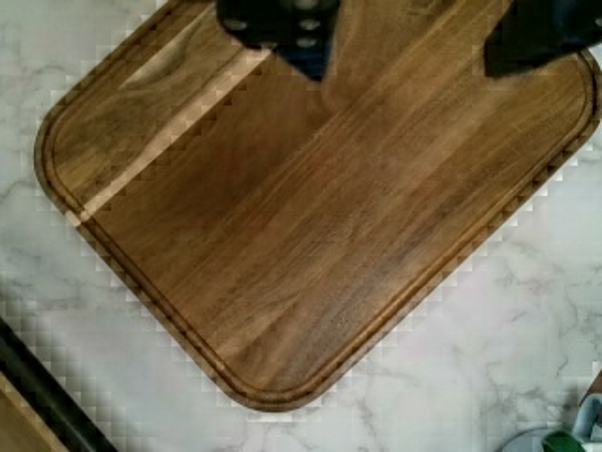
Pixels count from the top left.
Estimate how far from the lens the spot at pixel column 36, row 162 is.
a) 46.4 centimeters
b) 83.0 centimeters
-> a) 46.4 centimeters
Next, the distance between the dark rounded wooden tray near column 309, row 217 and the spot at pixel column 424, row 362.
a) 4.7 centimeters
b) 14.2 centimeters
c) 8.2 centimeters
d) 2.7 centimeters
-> b) 14.2 centimeters
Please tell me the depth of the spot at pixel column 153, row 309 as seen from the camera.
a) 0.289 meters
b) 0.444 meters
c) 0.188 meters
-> b) 0.444 meters
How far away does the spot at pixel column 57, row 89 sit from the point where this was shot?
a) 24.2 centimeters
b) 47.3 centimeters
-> b) 47.3 centimeters
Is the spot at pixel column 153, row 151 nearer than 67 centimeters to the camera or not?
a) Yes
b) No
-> a) Yes
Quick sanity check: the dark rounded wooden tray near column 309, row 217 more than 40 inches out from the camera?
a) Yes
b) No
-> b) No
